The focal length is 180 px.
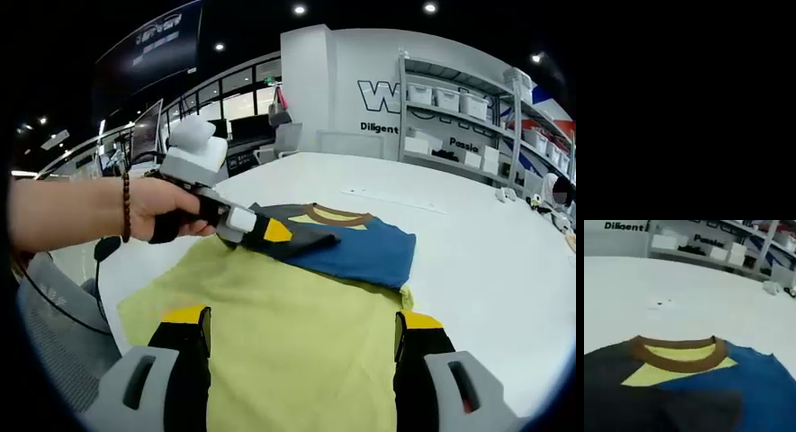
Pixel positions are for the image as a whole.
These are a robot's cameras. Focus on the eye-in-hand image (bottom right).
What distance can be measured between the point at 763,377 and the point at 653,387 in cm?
15.2

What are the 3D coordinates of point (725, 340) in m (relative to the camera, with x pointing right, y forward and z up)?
(0.058, 0.292, -0.023)

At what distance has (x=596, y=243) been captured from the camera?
80.0 centimetres

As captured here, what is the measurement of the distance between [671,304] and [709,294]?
0.572 ft

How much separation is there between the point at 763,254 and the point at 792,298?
1475 mm

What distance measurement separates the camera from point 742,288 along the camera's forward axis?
73.6 cm

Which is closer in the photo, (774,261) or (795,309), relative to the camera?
(795,309)

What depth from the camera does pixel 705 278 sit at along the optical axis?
0.71m

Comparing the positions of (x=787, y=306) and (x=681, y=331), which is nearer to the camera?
(x=681, y=331)

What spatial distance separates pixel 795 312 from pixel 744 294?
0.879ft

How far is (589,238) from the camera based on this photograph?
76.8cm

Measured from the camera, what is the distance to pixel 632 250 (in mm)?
920

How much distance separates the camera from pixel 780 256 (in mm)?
3139

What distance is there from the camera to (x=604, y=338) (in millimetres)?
234

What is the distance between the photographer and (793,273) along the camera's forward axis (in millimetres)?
1877

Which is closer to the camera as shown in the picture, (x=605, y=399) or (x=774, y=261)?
(x=605, y=399)

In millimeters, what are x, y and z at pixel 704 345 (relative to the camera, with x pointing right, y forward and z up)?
(21, 266, -29)

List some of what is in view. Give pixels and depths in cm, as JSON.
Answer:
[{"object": "brown collar", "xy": [678, 352], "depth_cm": 23.6}, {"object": "garment", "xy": [684, 402], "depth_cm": 16.4}]
